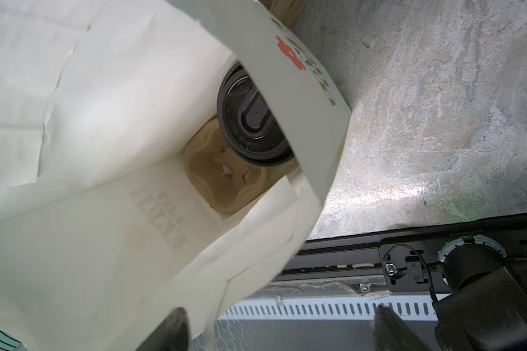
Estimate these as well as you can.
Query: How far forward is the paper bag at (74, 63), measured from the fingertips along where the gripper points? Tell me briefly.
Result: 8.0 cm from the fingertips.
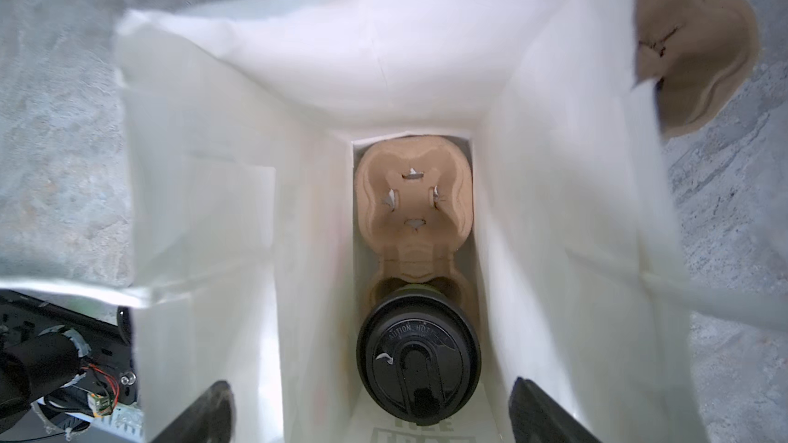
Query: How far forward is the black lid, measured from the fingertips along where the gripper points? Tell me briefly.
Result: 9.3 cm from the fingertips.
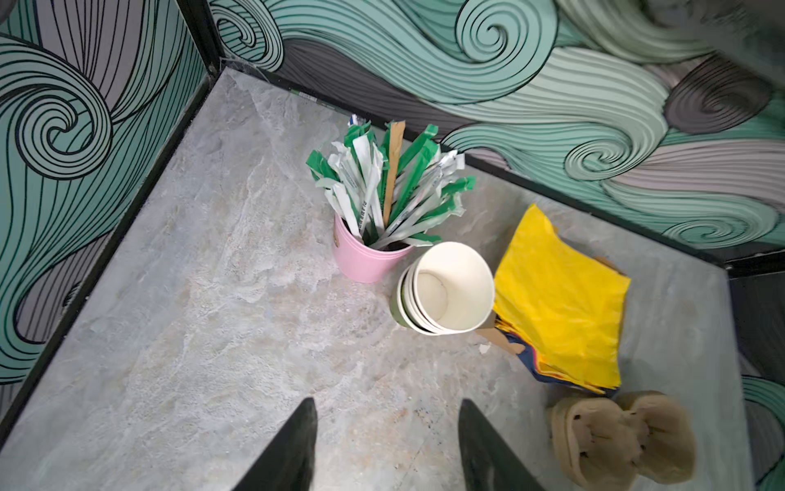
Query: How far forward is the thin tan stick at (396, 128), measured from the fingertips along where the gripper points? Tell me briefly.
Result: 21.5 cm from the fingertips.
